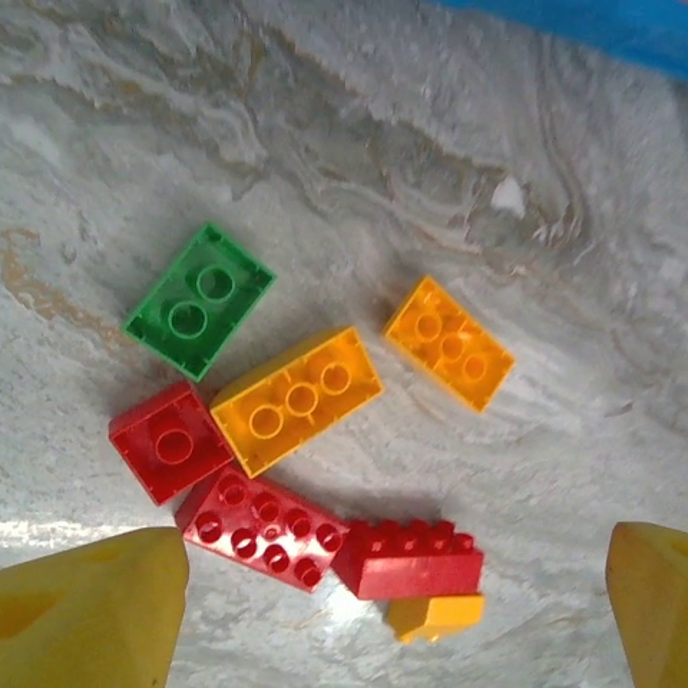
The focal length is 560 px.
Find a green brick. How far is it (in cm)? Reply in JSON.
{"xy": [199, 300], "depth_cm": 20.2}
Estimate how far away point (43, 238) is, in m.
0.192
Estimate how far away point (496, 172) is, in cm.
27.4
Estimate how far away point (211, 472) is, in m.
0.204
